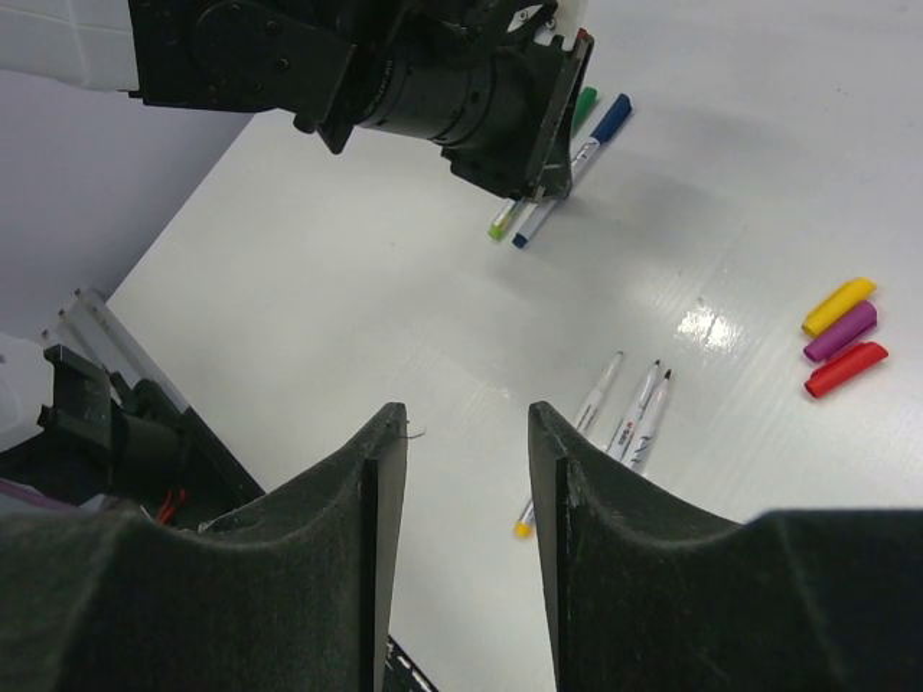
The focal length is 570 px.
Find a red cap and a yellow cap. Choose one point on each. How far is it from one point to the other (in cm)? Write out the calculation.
Red cap: at (867, 353), depth ≈ 29.8 cm
Yellow cap: at (857, 289), depth ≈ 31.2 cm
Difference across the image ≈ 3.6 cm
Depth difference = 31.2 - 29.8 = 1.4 cm
Straight-line distance = √(difference across the image² + depth difference²) = √(3.6² + 1.4²) = 3.9 cm
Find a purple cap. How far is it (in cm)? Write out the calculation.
Pixel: (860, 317)
Edges: (811, 360), (874, 308)
Span in pixels = √((874 - 811)² + (360 - 308)²) = 82 px
True span ≈ 4.3 cm
Depth = focal length · true span / span in pixels = 570 · 4.3 / 82 = 29.9 cm
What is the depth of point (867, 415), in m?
0.296
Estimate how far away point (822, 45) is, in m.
0.384
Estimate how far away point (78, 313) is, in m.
0.625
